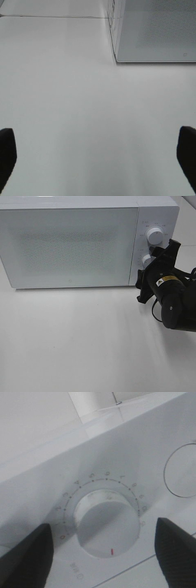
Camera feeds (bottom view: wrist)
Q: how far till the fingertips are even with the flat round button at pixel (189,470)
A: Along the gripper's pointing direction, the flat round button at pixel (189,470) lies ahead of the fingertips by 2.2 cm.
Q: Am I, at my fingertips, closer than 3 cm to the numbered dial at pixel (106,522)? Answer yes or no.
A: Yes.
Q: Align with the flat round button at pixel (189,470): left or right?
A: To bring the tool in line with the flat round button at pixel (189,470), nudge it right.
